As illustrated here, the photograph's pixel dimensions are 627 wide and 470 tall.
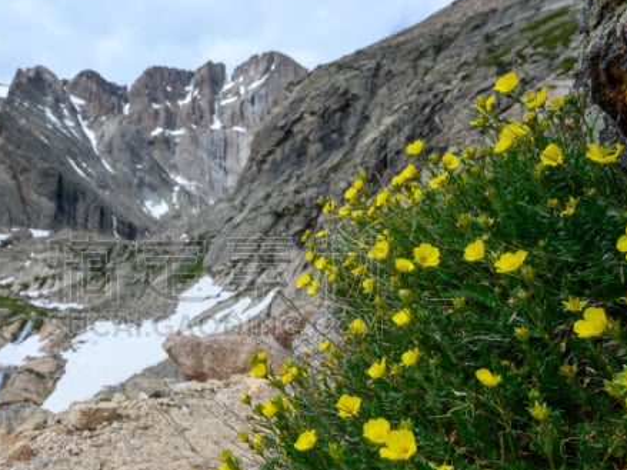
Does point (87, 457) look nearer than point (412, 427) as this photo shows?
No

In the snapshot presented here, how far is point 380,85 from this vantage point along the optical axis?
39.7m

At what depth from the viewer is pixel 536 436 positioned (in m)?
1.80

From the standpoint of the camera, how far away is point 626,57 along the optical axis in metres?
2.12

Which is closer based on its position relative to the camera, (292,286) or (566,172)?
(566,172)

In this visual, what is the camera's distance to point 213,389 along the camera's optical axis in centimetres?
783

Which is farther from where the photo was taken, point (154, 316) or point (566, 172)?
point (154, 316)

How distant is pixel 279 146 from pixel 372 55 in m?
9.89

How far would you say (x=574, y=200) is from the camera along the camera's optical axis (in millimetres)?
2213

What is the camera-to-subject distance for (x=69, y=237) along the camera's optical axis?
63666 mm

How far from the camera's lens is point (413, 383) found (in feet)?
7.58

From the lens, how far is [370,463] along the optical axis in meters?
2.12

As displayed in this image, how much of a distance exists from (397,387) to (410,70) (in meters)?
38.3

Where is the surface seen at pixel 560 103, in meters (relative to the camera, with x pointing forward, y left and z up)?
(2.93, -1.19, 0.64)

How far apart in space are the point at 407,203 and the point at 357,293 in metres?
0.82

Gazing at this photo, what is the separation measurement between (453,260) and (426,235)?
0.40 meters

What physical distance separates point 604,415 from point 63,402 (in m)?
22.2

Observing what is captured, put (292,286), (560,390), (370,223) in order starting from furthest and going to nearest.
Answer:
(292,286), (370,223), (560,390)

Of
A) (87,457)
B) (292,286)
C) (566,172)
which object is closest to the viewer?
(566,172)

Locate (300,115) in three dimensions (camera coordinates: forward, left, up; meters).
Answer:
(42.50, 1.43, 9.49)

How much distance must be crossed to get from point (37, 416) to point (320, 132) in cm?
3530

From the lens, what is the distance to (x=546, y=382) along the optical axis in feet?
6.63

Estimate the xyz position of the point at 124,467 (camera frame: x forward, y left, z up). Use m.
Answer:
(4.98, 2.04, -2.53)
